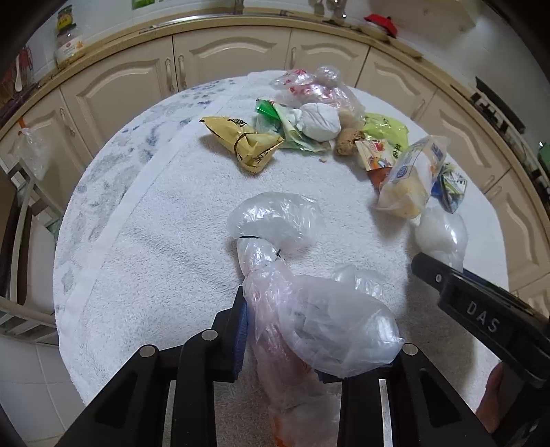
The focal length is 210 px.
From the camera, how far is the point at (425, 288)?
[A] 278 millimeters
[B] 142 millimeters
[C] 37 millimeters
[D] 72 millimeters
[B]
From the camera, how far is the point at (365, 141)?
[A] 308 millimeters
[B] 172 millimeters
[B]
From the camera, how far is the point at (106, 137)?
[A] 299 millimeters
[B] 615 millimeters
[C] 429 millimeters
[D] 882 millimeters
[B]
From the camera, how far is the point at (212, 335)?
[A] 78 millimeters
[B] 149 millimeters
[A]
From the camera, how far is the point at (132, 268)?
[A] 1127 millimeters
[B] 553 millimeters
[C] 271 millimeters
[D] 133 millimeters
[D]
